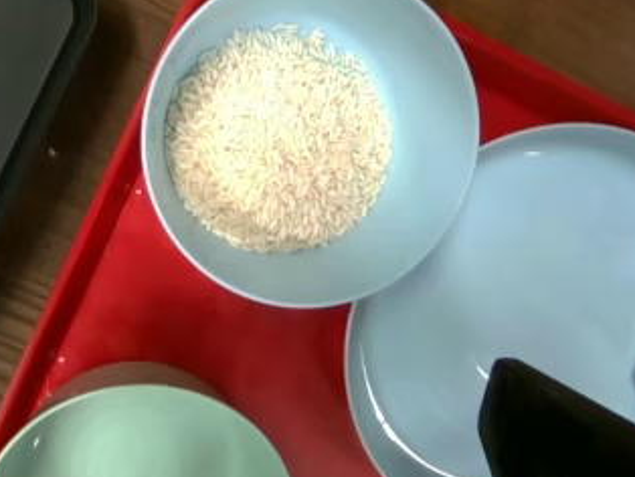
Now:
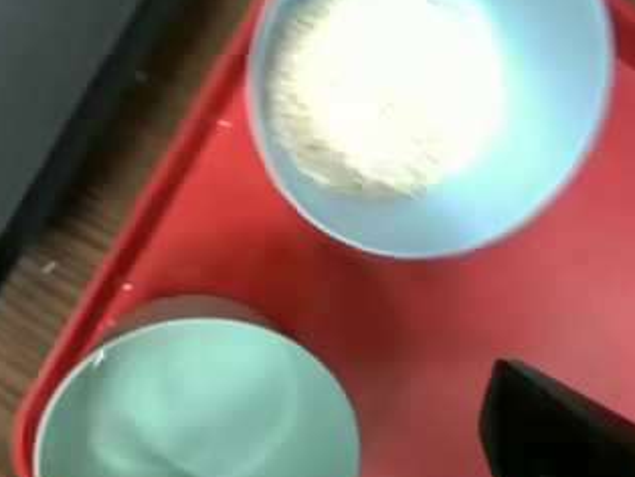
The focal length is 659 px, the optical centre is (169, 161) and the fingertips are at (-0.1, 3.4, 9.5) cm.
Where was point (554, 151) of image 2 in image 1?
[444, 191]
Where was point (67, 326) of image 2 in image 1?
[3, 403]
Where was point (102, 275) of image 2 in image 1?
[31, 350]
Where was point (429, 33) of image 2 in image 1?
[319, 91]
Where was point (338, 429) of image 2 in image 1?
out of view
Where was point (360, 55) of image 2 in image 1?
[257, 118]
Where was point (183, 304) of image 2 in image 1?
[114, 371]
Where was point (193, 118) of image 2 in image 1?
[105, 188]
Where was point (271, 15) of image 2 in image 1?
[168, 88]
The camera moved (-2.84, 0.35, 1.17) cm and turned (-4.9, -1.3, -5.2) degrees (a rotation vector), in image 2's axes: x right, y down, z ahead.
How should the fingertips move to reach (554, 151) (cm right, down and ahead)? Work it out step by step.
Same point in image 1: (444, 191)
Lens distortion: small
Without the rotation = (444, 191) rotated by (4.9, 1.3, 5.2) degrees = (460, 160)
Shift in x = 460 - 554 = -94 px
Pixels from centre = 460 - 169 = 291 px
Depth = (focal length · move right - pixels from centre · move ahead) / shift = (659 · (-2.84) - 291 · 1.17) / (-94) = (-1871.56 - 340.47) / (-94) = -2212.03 / (-94) = 23.5 cm
Right of the camera ≈ 13.9 cm
Down from the camera ≈ -0.4 cm
From the fingertips = (right, down, depth) - fingertips = (13.9, -0.4, 23.5) - (-0.1, 3.4, 9.5) = (14.0, -3.8, 14.0) cm
Between the fingers? no
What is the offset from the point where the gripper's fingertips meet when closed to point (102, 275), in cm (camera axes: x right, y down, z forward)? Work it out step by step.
Same point in image 1: (31, 350)
Lens distortion: small
Without the rotation = (31, 350) rotated by (4.9, 1.3, 5.2) degrees = (35, 277)
Shift in x = 35 - 102 = -67 px
Pixels from centre = 35 - 169 = -134 px
Depth = (focal length · move right - pixels from centre · move ahead) / shift = (659 · (-2.84) - (-134) · 1.17) / (-67) = (-1871.56 - (-156.78)) / (-67) = -1714.78 / (-67) = 25.6 cm
Right of the camera = (x - centre x) · depth / focal length = (102 - 169) · 25.6 / 659 = -2.6 cm
Down from the camera = (y - centre y) · depth / focal length = (275 - 161) · 25.6 / 659 = 4.4 cm
From the fingertips = (right, down, depth) - fingertips = (-2.6, 4.4, 25.6) - (-0.1, 3.4, 9.5) = (-2.5, 1.0, 16.1) cm
Between the fingers? no
